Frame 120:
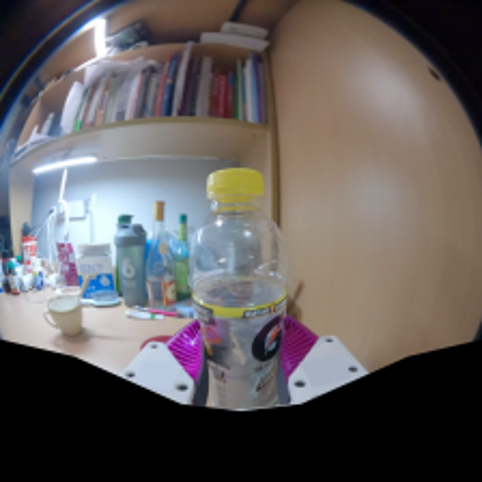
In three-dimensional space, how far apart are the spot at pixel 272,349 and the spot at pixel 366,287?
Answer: approximately 18.1 centimetres
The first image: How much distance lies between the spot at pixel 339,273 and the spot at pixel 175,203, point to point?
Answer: approximately 67.3 centimetres
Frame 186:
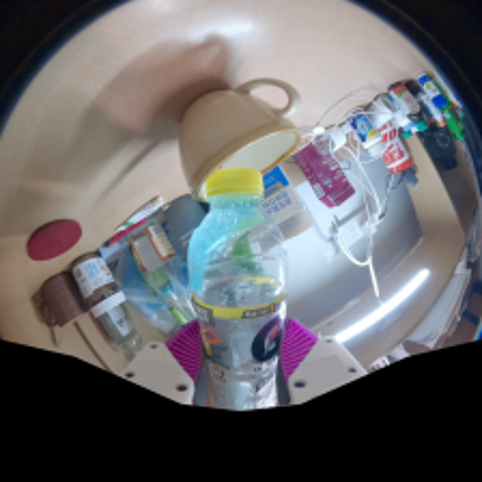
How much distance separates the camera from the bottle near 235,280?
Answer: approximately 8.8 centimetres
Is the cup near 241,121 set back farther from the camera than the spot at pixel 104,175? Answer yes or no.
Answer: no
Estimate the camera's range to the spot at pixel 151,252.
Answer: approximately 31.9 centimetres
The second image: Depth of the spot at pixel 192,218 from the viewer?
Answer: approximately 32.4 centimetres
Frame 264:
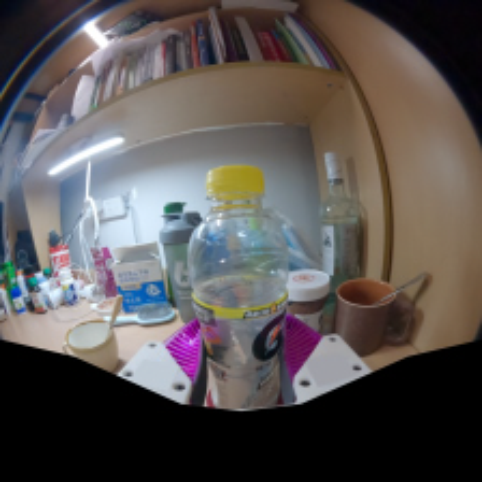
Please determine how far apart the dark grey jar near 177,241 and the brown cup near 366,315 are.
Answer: approximately 32.8 centimetres
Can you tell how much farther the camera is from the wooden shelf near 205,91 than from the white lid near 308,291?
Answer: approximately 3.9 centimetres
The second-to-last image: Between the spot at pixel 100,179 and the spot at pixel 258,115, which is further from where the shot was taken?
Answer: the spot at pixel 100,179
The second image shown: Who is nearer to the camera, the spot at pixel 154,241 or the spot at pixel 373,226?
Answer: the spot at pixel 154,241
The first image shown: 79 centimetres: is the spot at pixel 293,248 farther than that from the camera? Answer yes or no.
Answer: no
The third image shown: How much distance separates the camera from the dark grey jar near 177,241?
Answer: approximately 33.3 centimetres
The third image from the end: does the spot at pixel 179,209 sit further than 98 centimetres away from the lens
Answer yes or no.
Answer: no
